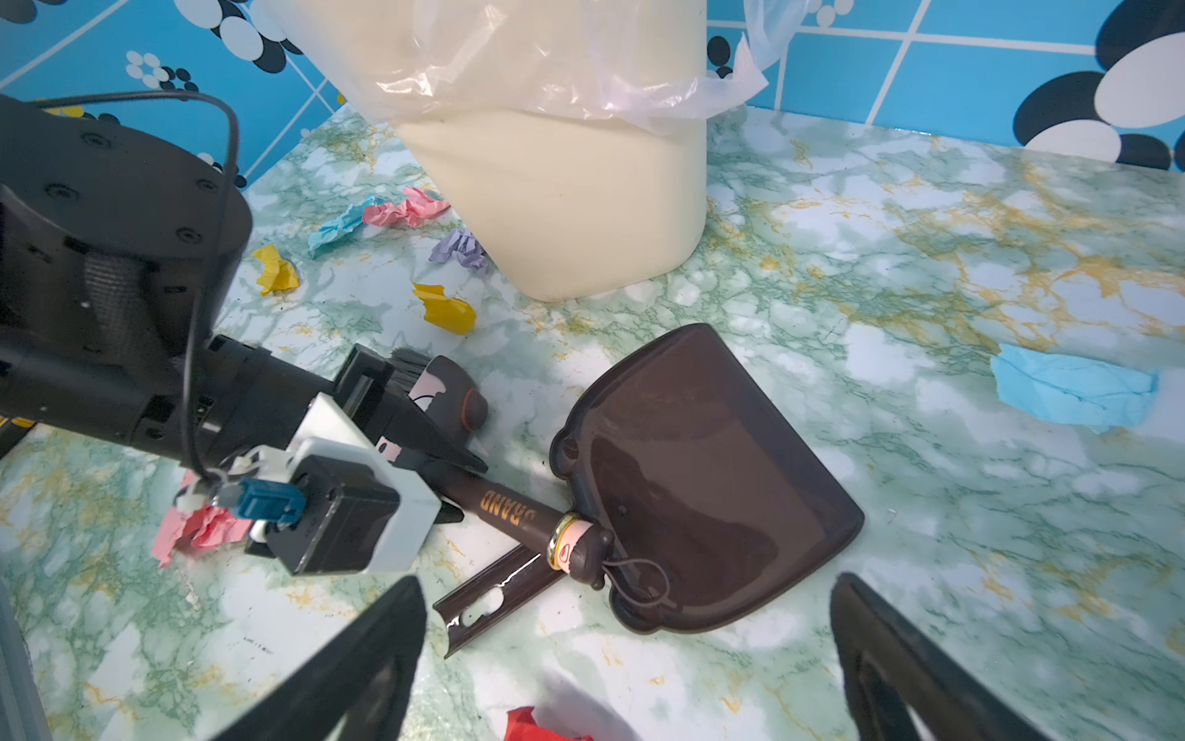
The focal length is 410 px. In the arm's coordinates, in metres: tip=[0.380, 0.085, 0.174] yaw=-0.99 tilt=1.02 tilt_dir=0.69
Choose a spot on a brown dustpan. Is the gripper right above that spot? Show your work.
Brown dustpan: at (705, 474)
Where the gripper would land: (669, 611)
Offset right in the picture ≈ 0.027 m
Offset up in the picture ≈ 0.072 m
Picture right, in the arm's axes = (cos(yaw), sin(yaw)) = (cos(-0.99), sin(-0.99)) = (0.549, -0.836)
Picture up, in the arm's axes = (-sin(yaw), cos(yaw)) = (0.836, 0.549)
Move = offset right · picture right + offset up · picture up = 0.027 · (0.549, -0.836) + 0.072 · (0.836, 0.549) = (0.075, 0.017) m
New position = tip + move = (0.380, 0.085) + (0.075, 0.017) = (0.455, 0.102) m
Length of the move = √(0.075² + 0.017²) = 0.077 m
Lined up (within 0.02 m)? 0.077 ≥ 0.02, so no
